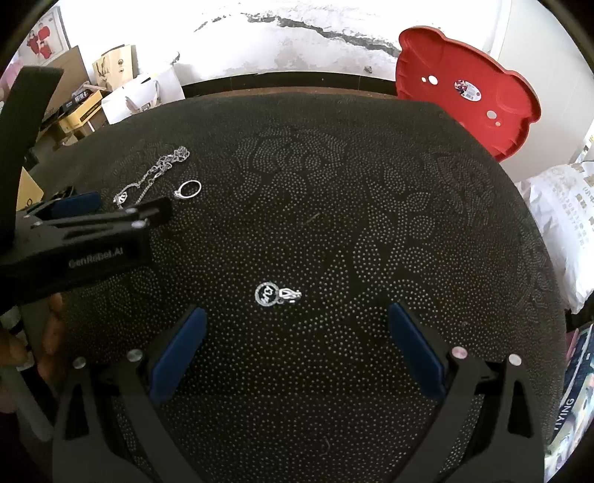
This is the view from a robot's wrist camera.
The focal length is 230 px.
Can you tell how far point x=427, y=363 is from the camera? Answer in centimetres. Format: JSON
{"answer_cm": 6.8}

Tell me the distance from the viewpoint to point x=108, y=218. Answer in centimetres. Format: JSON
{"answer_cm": 8.2}

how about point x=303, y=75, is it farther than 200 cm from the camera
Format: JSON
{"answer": false}

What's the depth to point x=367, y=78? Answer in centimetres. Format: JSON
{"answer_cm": 107.5}

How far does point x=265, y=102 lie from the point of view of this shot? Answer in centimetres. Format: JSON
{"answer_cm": 22.3}

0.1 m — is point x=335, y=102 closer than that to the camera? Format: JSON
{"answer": false}

